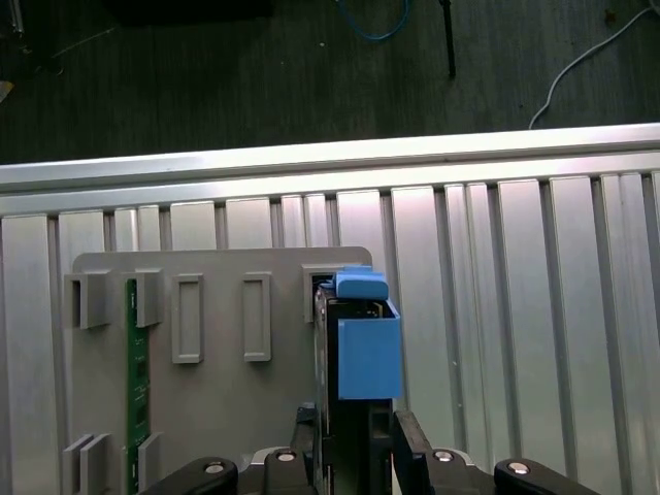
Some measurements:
how far is it the disk at <327, 351> to the point at <245, 342>
A. 1.5 inches
B. 3.0 inches
C. 6.1 inches
C. 6.1 inches
how far is it the point at <314, 147> to the plate at <222, 392>
A. 4.2 inches
B. 20.8 inches
C. 7.2 inches
D. 12.2 inches
C. 7.2 inches
how far is it the point at <598, 25> to the point at <104, 312>
A. 59.0 inches
B. 277.9 inches
C. 128.0 inches
D. 27.2 inches
A. 59.0 inches
how far is it the point at <540, 350> to the point at <111, 353>
A. 12.0 inches
B. 5.6 inches
A. 12.0 inches
For this image, is the plate at <222, 392> less than 8 inches away from the camera?
A. No
B. Yes
A. No
Does the disk at <327, 351> sit beyond the 3 inches mark from the camera?
A. Yes
B. No
A. Yes
Find the distance between the point at <111, 353> and the camera.
A. 10.9 inches
B. 6.9 inches
A. 10.9 inches
